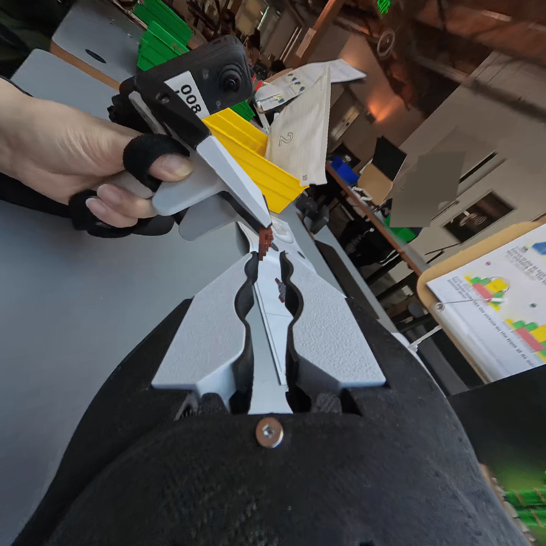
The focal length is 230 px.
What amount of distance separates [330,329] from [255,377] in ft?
0.646

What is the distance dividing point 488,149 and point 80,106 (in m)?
5.344

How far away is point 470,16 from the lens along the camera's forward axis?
11.456 feet

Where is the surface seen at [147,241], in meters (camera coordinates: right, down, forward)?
(-0.150, -0.038, 0.275)

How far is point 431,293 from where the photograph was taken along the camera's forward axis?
0.432m

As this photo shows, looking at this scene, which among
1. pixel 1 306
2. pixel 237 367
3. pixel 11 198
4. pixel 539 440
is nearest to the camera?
pixel 237 367

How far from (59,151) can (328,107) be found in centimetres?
51.9

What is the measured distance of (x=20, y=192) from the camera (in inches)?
8.13

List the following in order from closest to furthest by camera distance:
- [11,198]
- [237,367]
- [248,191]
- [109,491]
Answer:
[109,491] → [237,367] → [248,191] → [11,198]

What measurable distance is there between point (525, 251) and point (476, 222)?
447.7cm

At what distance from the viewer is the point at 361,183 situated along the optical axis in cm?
217.7

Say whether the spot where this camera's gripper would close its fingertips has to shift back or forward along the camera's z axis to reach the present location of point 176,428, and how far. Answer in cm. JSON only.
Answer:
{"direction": "back", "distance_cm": 10.2}

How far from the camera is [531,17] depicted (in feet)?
9.654

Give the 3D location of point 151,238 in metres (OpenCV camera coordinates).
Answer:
(-0.150, -0.042, 0.281)

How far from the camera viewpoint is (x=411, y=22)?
4.226 m

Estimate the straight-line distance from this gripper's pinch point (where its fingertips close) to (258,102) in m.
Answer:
1.091

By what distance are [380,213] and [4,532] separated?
256.9 cm

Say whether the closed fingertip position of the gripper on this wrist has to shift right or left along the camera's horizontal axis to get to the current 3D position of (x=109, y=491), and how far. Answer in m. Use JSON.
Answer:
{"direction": "left", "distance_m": 0.029}

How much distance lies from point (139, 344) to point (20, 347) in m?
0.146

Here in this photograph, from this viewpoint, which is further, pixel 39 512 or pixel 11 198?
pixel 11 198

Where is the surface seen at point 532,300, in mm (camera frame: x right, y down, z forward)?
(411, 44, 363)

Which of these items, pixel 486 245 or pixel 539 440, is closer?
pixel 539 440

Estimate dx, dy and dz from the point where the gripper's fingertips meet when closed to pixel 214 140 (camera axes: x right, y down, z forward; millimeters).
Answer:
(-34, -67, -14)

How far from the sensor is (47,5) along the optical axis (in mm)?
592

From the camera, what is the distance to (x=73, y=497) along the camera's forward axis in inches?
1.75

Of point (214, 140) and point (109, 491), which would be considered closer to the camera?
point (109, 491)

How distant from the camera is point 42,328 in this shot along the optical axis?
0.541 feet
